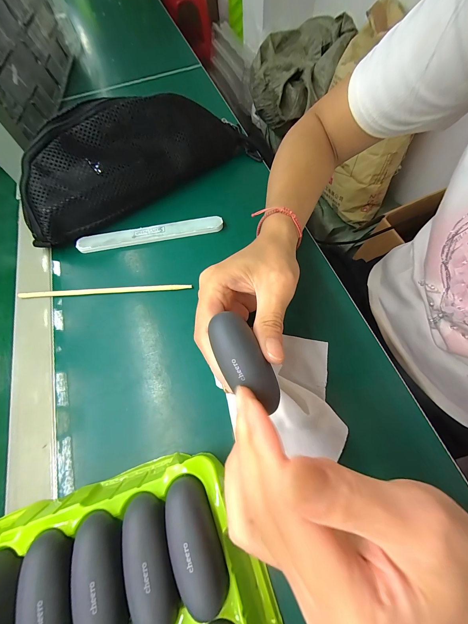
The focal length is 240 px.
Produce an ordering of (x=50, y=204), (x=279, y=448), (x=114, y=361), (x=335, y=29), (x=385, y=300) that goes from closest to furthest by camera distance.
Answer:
1. (x=279, y=448)
2. (x=114, y=361)
3. (x=50, y=204)
4. (x=385, y=300)
5. (x=335, y=29)

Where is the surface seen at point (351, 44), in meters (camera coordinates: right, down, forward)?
(0.386, -0.874, 0.793)

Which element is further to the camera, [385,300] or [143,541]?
[385,300]

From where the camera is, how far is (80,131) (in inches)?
10.37

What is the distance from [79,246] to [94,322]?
10.1cm

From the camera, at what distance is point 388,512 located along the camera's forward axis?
85 mm

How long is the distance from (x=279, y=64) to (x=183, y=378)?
1245 mm

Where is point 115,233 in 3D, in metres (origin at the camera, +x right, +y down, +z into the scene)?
(-0.144, -0.095, 0.295)

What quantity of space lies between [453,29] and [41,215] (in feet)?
1.264

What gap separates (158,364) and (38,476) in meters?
0.126

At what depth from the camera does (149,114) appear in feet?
0.900

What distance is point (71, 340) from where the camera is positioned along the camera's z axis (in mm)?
250

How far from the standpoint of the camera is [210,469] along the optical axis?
16.8cm

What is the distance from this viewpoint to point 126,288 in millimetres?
265

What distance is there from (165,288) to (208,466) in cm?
17.3

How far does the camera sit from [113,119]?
266mm

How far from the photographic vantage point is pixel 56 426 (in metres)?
0.212

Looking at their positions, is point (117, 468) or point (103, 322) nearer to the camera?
point (117, 468)

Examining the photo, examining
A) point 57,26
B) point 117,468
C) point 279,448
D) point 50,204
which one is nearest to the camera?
point 279,448

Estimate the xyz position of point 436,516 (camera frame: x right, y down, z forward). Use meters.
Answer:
(0.073, 0.074, 0.086)

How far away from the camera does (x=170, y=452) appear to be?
19.8 cm

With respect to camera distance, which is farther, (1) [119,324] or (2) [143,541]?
(1) [119,324]

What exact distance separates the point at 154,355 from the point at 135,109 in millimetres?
267
